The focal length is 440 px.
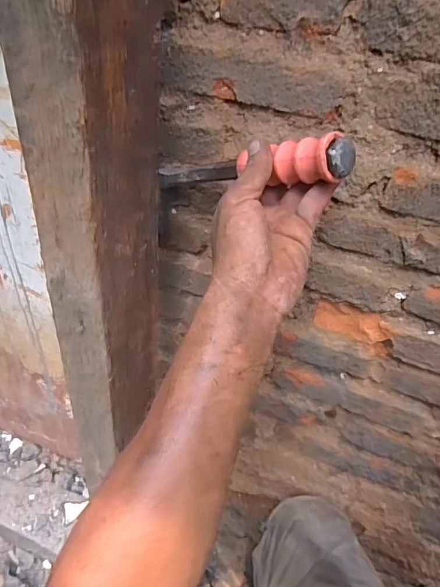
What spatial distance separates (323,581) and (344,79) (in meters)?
0.538

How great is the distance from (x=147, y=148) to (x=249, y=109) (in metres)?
0.126

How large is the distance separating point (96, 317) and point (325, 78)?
274 mm

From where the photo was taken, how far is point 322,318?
0.525m

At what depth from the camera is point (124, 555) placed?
0.813ft

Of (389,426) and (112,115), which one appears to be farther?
(389,426)

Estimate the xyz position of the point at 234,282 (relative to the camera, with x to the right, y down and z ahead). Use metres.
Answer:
(0.009, -0.007, 0.289)

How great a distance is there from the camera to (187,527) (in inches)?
10.27

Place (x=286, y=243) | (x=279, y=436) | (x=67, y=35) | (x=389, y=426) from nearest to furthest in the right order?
(x=67, y=35)
(x=286, y=243)
(x=389, y=426)
(x=279, y=436)

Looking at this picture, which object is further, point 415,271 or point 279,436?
point 279,436

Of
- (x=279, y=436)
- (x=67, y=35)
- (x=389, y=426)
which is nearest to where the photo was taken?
(x=67, y=35)

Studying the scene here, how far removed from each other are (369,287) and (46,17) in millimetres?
365

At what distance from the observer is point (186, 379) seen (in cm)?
28.1

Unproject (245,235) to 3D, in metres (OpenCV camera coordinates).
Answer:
(0.017, -0.038, 0.290)

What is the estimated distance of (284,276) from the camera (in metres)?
0.299

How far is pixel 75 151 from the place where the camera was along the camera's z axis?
271 mm

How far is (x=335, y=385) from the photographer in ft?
1.850

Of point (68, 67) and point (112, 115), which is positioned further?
point (112, 115)

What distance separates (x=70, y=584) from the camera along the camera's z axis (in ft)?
0.812

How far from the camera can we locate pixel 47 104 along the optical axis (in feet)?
0.850

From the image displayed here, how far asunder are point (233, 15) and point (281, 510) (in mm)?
617

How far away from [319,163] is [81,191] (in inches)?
6.38

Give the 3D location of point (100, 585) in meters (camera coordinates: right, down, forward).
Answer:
(-0.066, 0.161, 0.242)
